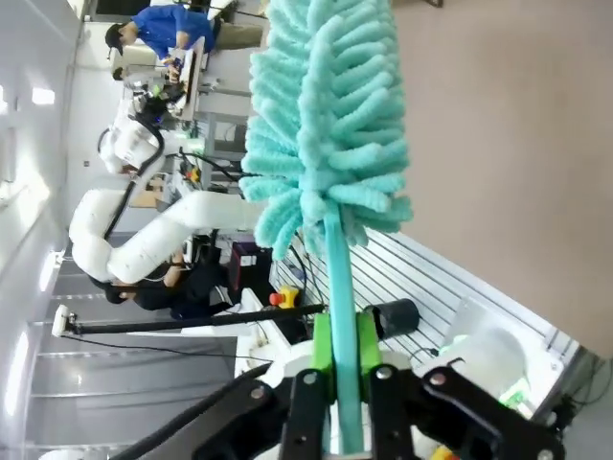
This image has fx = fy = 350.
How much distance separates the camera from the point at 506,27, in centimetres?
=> 34.2 cm.
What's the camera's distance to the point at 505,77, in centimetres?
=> 36.2 cm.
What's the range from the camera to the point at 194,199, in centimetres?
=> 92.0 cm.
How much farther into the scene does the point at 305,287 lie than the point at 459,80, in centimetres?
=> 63.7 cm.
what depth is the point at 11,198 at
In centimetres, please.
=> 286.4 cm.
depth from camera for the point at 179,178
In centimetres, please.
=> 295.1 cm.
